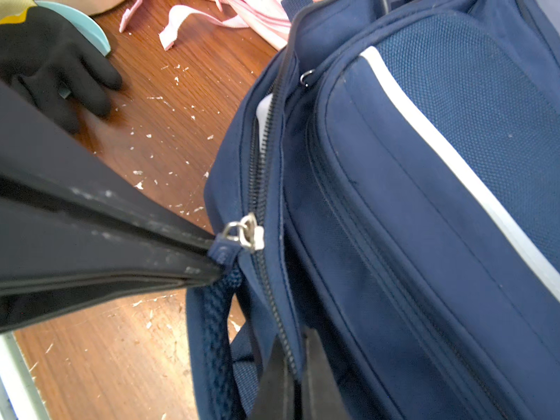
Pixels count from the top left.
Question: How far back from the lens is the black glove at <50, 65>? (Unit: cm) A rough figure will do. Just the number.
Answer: 23

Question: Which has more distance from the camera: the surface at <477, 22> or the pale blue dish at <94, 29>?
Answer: pale blue dish at <94, 29>

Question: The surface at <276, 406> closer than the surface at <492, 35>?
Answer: Yes.

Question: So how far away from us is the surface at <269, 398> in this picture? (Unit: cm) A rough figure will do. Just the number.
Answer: 7

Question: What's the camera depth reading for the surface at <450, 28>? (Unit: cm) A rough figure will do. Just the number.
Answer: 16

